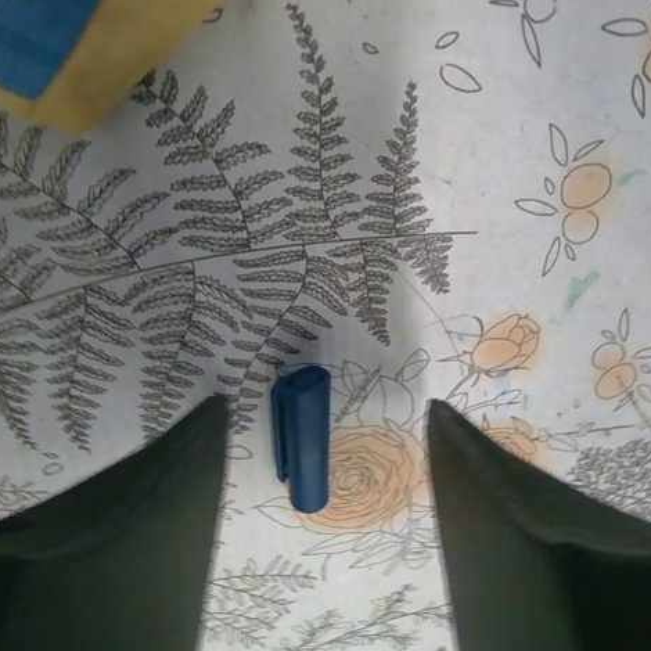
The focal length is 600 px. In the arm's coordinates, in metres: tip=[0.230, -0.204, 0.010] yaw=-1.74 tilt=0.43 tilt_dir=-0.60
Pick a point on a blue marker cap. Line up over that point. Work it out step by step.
Blue marker cap: pixel (299, 392)
Where the gripper would land: (329, 410)
Gap right in the image ≈ -0.008 m
Gap up in the image ≈ 0.009 m
Image right, in the arm's axes = (cos(yaw), sin(yaw)) = (cos(-1.74), sin(-1.74)) = (-0.168, -0.986)
Image up, in the arm's axes = (-sin(yaw), cos(yaw)) = (0.986, -0.168)
Move = gap right × image right + gap up × image up = -0.008 × (-0.168, -0.986) + 0.009 × (0.986, -0.168) = (0.010, 0.006) m
New position = tip + move = (0.230, -0.204) + (0.010, 0.006) = (0.240, -0.198) m
Length of the move = √(0.010² + 0.006²) = 0.012 m
Already lined up (within 0.02 m)? 0.012 < 0.02, so yes
